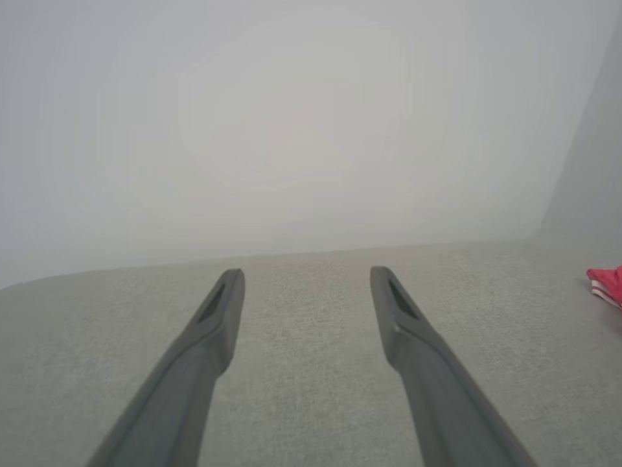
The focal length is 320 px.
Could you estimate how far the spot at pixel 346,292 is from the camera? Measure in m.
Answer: Approximately 0.325 meters
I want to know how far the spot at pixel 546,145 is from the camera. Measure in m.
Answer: Approximately 0.626 meters
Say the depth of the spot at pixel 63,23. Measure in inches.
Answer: Approximately 15.7 inches
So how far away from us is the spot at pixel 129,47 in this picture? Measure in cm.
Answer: Approximately 42.7 centimeters
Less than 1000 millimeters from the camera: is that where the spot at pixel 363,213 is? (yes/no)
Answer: Yes
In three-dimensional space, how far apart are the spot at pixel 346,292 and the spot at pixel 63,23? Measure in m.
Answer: Approximately 0.502 meters
